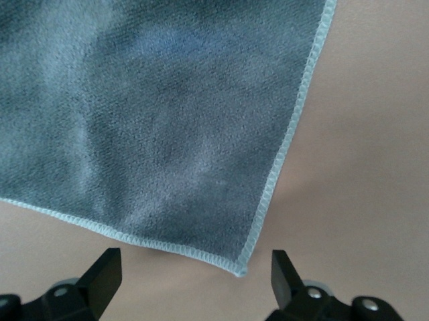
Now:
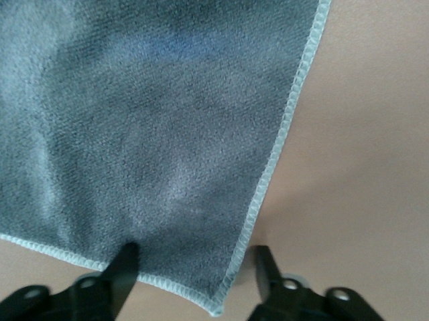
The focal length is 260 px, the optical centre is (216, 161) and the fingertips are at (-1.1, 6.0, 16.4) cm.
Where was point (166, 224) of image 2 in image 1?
[193, 196]
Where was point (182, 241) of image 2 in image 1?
[206, 211]
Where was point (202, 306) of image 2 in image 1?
[227, 269]
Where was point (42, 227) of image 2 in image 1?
[79, 202]
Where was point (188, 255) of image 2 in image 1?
[211, 224]
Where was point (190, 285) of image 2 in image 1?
[213, 251]
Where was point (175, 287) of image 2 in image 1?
[199, 254]
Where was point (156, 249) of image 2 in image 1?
[182, 220]
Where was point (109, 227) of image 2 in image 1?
[139, 201]
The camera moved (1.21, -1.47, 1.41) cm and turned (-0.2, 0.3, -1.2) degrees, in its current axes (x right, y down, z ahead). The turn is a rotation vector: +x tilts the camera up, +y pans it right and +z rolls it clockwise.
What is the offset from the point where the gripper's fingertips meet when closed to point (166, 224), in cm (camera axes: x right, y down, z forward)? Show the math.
Same point in image 1: (193, 196)
Lens distortion: small
Corrected for the turn = (193, 196) rotated by (0.2, -0.3, 1.2) degrees = (191, 195)
Parallax in y = 195 - 224 = -29 px
Pixels from centre = 195 - 161 = 34 px
Depth = (focal length × move down - pixels from centre × move ahead) / parallax = (260 × (-1.47) - 34 × 1.41) / (-29) = (-382.2 - 47.94) / (-29) = -430.14 / (-29) = 14.8 cm
Right of the camera = (x - centre x) × depth / focal length = (166 - 216) × 14.8 / 260 = -2.8 cm
Down from the camera = (y - centre y) × depth / focal length = (224 - 161) × 14.8 / 260 = 3.6 cm
From the fingertips = (right, down, depth) - fingertips = (-2.8, 3.6, 14.8) - (-1.1, 6.0, 16.4) = (-1.7, -2.4, -1.6) cm
Would the fingertips close on that exact spot? no
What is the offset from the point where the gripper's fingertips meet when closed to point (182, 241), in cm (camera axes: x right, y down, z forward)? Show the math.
Same point in image 1: (206, 211)
Lens distortion: small
Corrected for the turn = (206, 211) rotated by (0.2, -0.3, 1.2) degrees = (204, 210)
Parallax in y = 210 - 241 = -31 px
Pixels from centre = 210 - 161 = 49 px
Depth = (focal length × move down - pixels from centre × move ahead) / parallax = (260 × (-1.47) - 49 × 1.41) / (-31) = (-382.2 - 69.09) / (-31) = -451.29 / (-31) = 14.6 cm
Right of the camera = (x - centre x) × depth / focal length = (182 - 216) × 14.6 / 260 = -1.9 cm
Down from the camera = (y - centre y) × depth / focal length = (241 - 161) × 14.6 / 260 = 4.5 cm
From the fingertips = (right, down, depth) - fingertips = (-1.9, 4.5, 14.6) - (-1.1, 6.0, 16.4) = (-0.8, -1.5, -1.8) cm
Would the fingertips close on that exact spot? maybe
